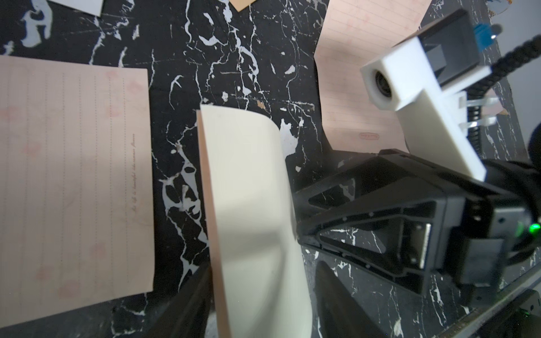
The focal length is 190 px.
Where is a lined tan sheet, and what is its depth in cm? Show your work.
Location: (77, 221)
Edge pixels: (77, 64), (77, 307)
Apparent span = 307 - 64 = 243 px
Physical span ≈ 13.9 cm
Distance = focal length * physical span / apparent span = 190 * 13.9 / 243 = 10.9 cm
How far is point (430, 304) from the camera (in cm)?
22.5
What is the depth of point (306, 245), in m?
0.126
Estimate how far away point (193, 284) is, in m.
0.078
